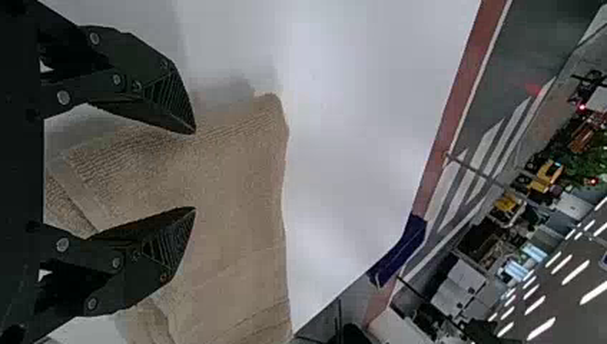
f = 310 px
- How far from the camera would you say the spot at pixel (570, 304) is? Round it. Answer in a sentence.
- The distance between the lens and the spot at pixel (570, 304) is 20 ft.
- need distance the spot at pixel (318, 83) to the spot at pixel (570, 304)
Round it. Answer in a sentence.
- Going straight from the spot at pixel (318, 83) to the spot at pixel (570, 304) covers 27 ft.
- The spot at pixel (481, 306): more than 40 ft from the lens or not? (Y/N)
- N
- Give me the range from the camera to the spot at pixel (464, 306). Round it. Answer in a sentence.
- From the viewpoint of this photo, the spot at pixel (464, 306) is 24 ft away.
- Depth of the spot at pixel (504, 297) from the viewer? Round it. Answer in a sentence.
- The spot at pixel (504, 297) has a depth from the camera of 26 ft.
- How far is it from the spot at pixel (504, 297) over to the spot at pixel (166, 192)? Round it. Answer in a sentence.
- The distance from the spot at pixel (504, 297) to the spot at pixel (166, 192) is 32 ft.
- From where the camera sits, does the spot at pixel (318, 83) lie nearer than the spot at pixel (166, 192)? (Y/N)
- N
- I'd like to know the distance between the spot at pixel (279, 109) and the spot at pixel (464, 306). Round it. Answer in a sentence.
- The segment joining the spot at pixel (279, 109) and the spot at pixel (464, 306) has a length of 28 ft.
